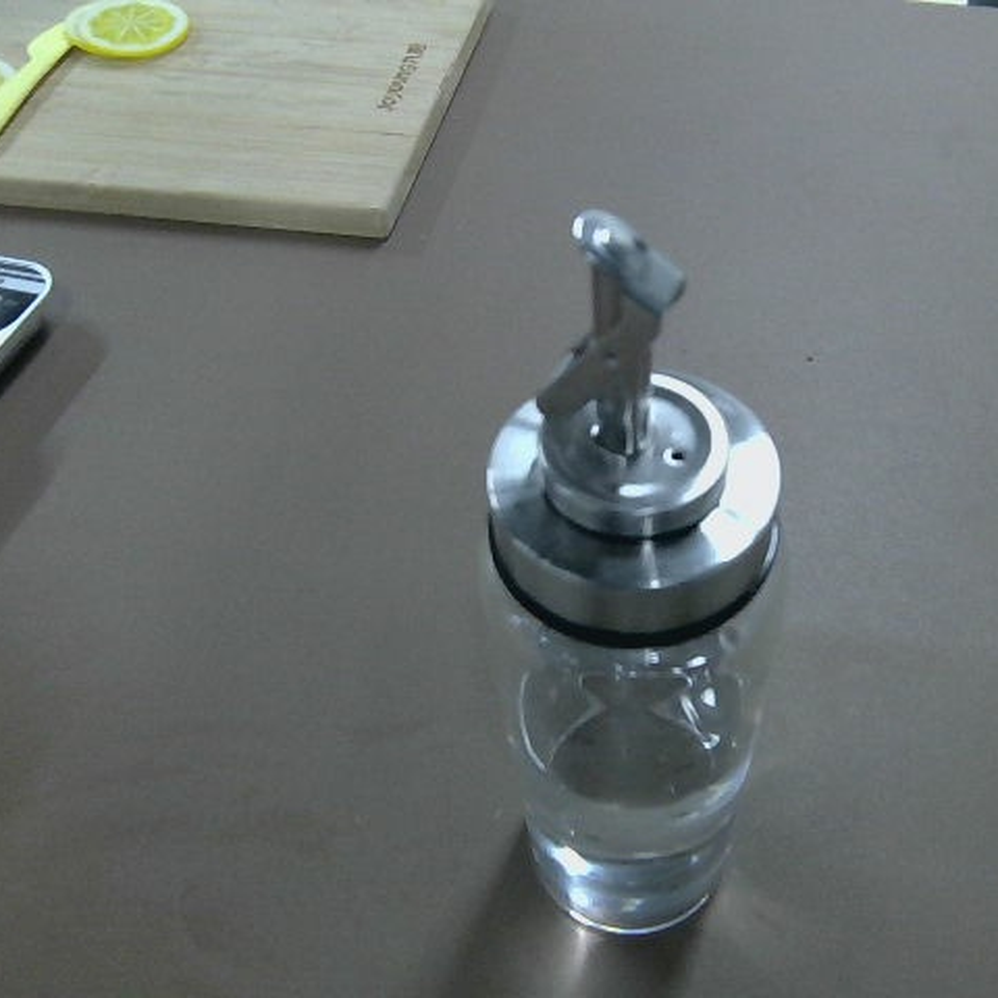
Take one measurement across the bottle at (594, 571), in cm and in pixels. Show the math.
Actual span ≈ 5.2 cm
Opposite edges: (487, 571), (780, 571)
Span in pixels = 780 − 487 = 293 px
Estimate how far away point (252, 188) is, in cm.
46.3
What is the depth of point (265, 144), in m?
0.486
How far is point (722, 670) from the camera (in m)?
0.176
